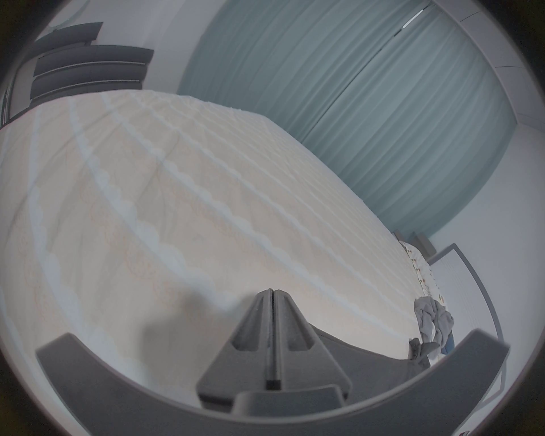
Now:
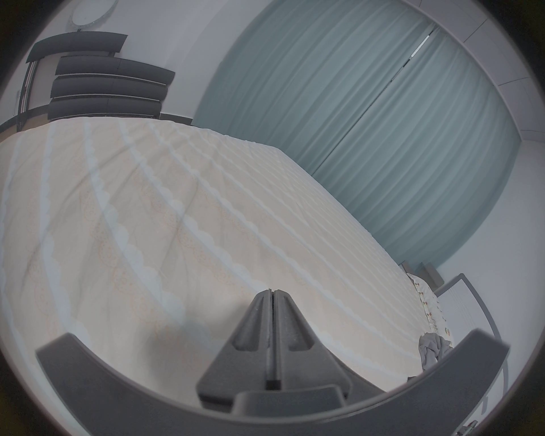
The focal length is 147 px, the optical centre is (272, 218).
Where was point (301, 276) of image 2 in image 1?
[288, 219]
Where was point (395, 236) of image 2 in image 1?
[387, 204]
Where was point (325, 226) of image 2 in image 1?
[314, 183]
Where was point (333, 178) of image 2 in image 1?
[323, 145]
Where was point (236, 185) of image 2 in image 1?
[219, 139]
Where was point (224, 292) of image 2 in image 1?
[202, 223]
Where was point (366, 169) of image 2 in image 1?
[356, 136]
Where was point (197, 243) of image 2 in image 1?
[176, 182]
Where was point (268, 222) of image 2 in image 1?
[252, 171]
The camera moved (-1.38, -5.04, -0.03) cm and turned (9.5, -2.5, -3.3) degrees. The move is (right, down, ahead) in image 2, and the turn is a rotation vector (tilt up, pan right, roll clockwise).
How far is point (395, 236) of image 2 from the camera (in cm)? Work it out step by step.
Same point in image 1: (387, 204)
Lens distortion: too large to triangulate
Estimated depth ≈ 115.9 cm
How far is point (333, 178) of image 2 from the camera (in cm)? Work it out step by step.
Same point in image 1: (323, 145)
Lens distortion: too large to triangulate
Estimated depth ≈ 122.7 cm
